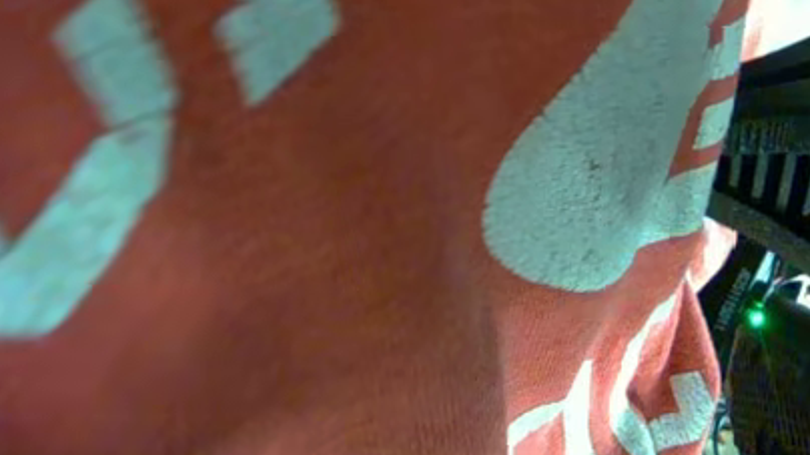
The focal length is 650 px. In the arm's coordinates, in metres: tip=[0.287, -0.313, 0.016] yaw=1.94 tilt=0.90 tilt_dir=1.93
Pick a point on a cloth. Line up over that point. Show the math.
Cloth: pixel (291, 29)
Where the gripper would land: (472, 363)
Error right in the image ≈ -0.020 m
Error up in the image ≈ 0.054 m
Image right, in the arm's axes = (cos(yaw), sin(yaw)) = (cos(1.94), sin(1.94)) = (-0.361, 0.933)
Image up, in the arm's axes = (-sin(yaw), cos(yaw)) = (-0.933, -0.361)
Move = error right × image right + error up × image up = -0.020 × (-0.361, 0.933) + 0.054 × (-0.933, -0.361) = (-0.043, -0.038) m
Target = tip + move = (0.287, -0.313) + (-0.043, -0.038) = (0.244, -0.351) m
Length of the move = √((-0.043)² + (-0.038)²) = 0.057 m
Lined up before the move (within 0.02 m)? 0.057 ≥ 0.02, so no
